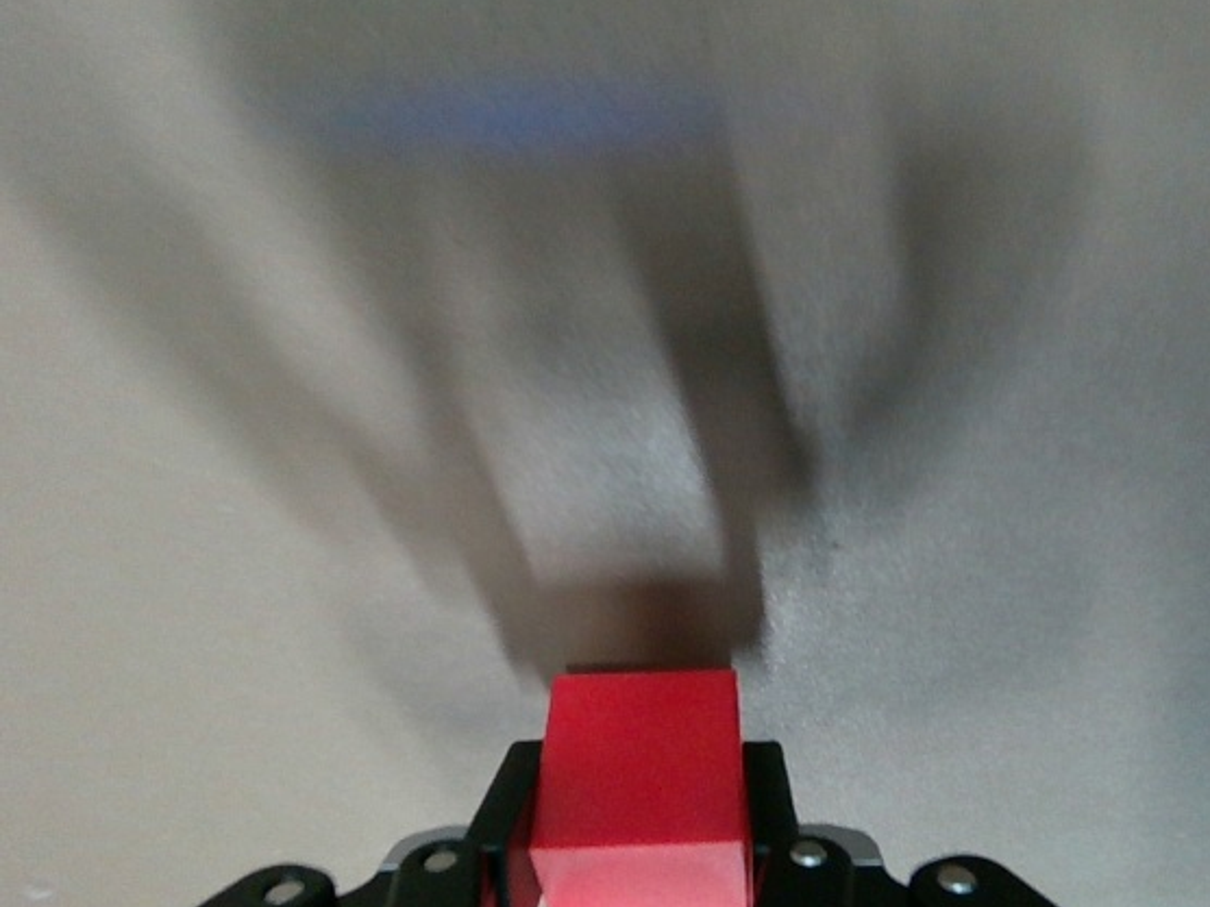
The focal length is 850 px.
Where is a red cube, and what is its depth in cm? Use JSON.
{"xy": [640, 827], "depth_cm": 13.3}
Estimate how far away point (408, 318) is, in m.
0.121
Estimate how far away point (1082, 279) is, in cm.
12.2
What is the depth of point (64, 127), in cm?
10.5
